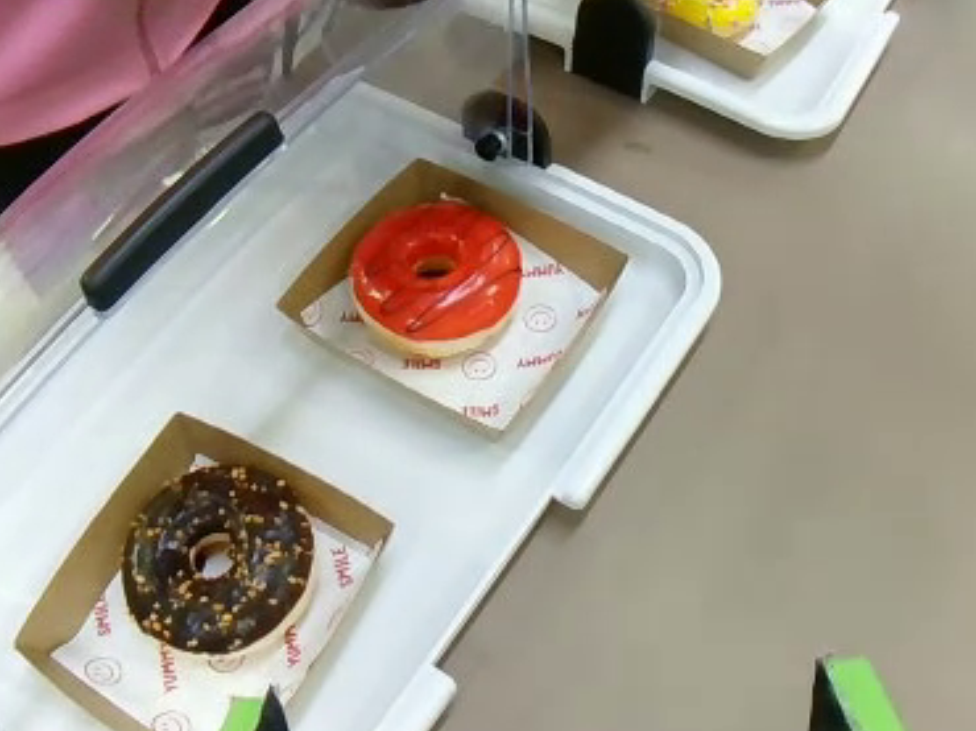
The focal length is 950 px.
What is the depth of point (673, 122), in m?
0.61
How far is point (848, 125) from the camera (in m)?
0.61
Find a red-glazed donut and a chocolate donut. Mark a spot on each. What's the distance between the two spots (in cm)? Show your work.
Red-glazed donut: at (436, 270), depth ≈ 50.3 cm
Chocolate donut: at (220, 550), depth ≈ 41.8 cm
Offset in the image plane ≈ 16.6 cm
Depth offset = 50.3 − 41.8 = 8.5 cm
Distance = √(offset in the image plane² + depth offset²) = √(16.6² + 8.5²) = 18.6 cm
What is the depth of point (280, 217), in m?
0.55
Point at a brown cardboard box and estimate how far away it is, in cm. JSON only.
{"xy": [91, 568], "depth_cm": 41.7}
